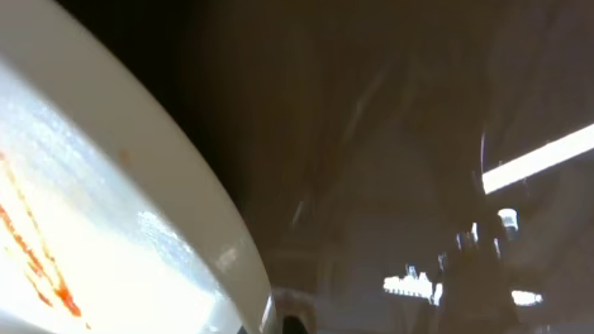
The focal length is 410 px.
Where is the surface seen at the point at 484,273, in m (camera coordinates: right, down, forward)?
(0.049, 0.028, 0.110)

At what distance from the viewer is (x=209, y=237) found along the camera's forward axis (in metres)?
0.096

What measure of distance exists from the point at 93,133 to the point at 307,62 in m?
0.050

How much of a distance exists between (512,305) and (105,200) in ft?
0.377

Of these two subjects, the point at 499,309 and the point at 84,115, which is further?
the point at 499,309

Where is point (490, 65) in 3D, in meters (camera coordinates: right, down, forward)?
(0.034, -0.018, 0.075)

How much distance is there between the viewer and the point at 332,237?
110mm

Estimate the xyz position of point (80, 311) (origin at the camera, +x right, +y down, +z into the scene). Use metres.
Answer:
(-0.075, 0.050, 0.135)

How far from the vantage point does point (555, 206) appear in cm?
9.3

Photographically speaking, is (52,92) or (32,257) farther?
(32,257)

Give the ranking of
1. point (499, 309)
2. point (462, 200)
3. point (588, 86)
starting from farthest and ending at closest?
point (499, 309) → point (462, 200) → point (588, 86)

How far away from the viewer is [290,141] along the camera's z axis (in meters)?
0.091

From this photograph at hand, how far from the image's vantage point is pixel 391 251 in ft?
0.360

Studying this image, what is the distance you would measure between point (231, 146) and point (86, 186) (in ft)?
0.132

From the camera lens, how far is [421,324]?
13.0 cm

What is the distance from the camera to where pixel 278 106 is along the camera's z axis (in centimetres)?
8.6

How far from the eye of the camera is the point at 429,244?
106 millimetres

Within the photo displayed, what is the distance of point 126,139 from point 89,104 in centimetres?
1.1

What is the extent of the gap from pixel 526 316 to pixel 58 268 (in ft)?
0.464

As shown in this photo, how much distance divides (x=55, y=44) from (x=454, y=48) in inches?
3.15

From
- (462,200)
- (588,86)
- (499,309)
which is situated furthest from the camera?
(499,309)

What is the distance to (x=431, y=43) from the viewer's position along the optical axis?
2.89 inches

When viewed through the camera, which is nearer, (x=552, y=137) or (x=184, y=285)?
(x=552, y=137)
